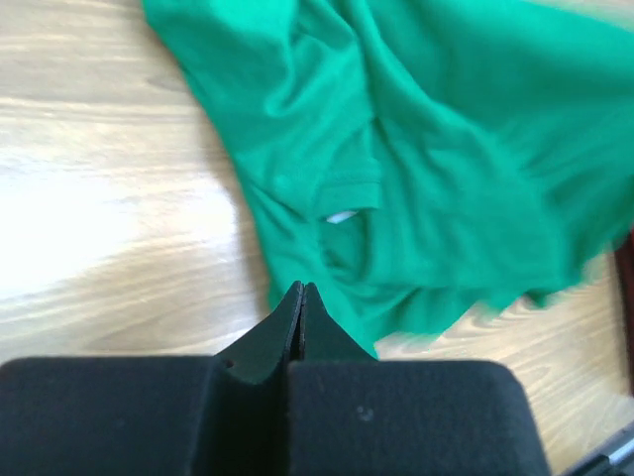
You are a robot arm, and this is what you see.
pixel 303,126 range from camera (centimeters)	24
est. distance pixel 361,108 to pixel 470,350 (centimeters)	23
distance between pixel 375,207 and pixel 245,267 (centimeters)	10
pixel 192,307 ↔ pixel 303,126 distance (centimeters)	13
